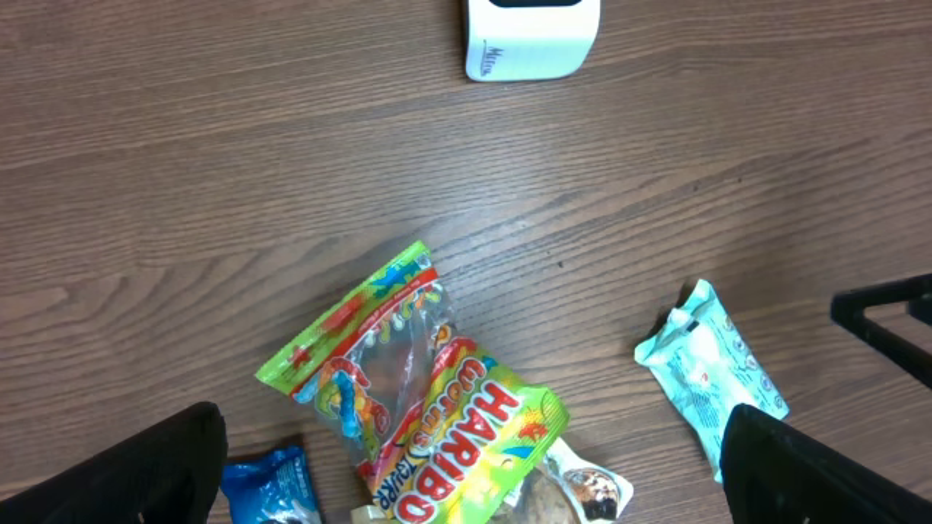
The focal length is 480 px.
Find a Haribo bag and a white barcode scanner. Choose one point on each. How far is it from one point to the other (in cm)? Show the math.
Haribo bag: pixel (447, 428), depth ≈ 28.7 cm
White barcode scanner: pixel (532, 35), depth ≈ 31.2 cm
Difference across the image ≈ 25.7 cm
Depth difference = 31.2 − 28.7 = 2.5 cm
Total distance = √(difference across the image² + depth difference²) = √(25.7² + 2.5²) = 25.8 cm
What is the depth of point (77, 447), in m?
0.318
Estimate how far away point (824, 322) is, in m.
0.381
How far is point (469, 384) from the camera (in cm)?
28.8
